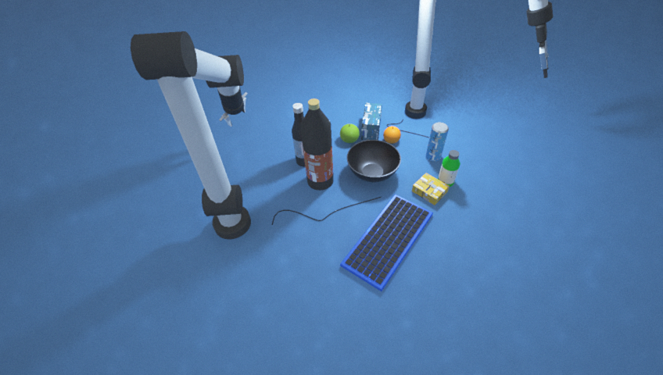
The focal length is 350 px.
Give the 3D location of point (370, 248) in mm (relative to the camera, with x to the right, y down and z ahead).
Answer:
(107, 170, 981)

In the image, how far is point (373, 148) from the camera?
121.9 centimetres

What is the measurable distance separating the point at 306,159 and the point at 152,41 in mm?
530

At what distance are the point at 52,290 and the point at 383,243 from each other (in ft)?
2.960

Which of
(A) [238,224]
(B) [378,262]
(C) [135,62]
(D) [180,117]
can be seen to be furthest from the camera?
(A) [238,224]

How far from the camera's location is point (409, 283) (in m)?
0.923

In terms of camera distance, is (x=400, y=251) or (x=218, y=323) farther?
(x=400, y=251)

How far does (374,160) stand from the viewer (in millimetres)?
1223

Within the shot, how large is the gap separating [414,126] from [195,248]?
883 mm

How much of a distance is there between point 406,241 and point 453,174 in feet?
0.911

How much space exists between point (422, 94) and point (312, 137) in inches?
21.72

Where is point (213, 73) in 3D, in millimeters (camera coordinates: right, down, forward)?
(-282, -271, 842)

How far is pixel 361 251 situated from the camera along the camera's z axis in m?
0.973

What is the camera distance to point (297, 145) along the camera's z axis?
45.56 inches

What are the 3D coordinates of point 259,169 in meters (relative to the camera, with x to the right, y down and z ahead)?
(-0.248, -0.061, 1.223)

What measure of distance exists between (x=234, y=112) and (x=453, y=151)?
0.691m

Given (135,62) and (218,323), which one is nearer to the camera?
(135,62)

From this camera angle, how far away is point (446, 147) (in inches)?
49.82

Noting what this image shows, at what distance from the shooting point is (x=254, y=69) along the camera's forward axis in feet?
5.485

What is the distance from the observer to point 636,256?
0.952 metres

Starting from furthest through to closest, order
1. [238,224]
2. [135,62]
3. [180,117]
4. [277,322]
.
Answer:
[238,224] > [277,322] > [180,117] > [135,62]

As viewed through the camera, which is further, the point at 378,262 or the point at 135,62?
the point at 378,262

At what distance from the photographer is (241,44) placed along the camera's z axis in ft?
6.050
